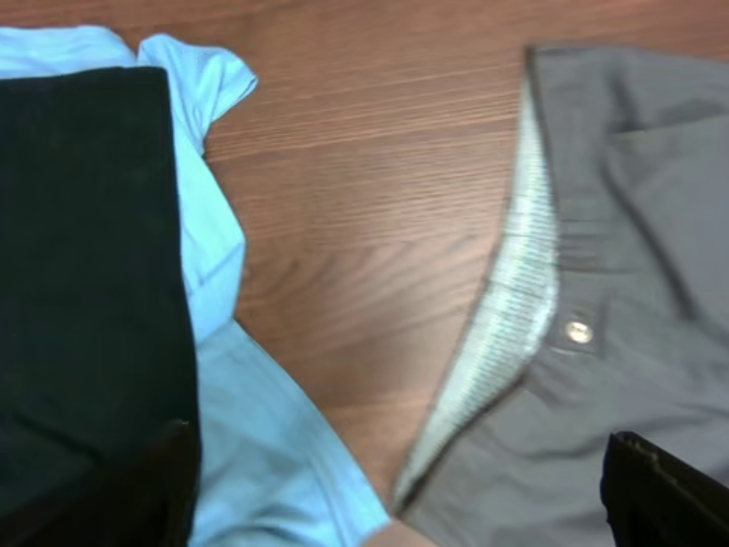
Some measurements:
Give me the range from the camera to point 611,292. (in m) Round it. 0.40
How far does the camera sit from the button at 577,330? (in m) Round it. 0.40
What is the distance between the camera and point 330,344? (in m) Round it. 0.41
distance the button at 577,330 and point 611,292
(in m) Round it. 0.04
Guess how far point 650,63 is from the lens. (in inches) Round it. 16
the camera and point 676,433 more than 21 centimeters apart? Yes.
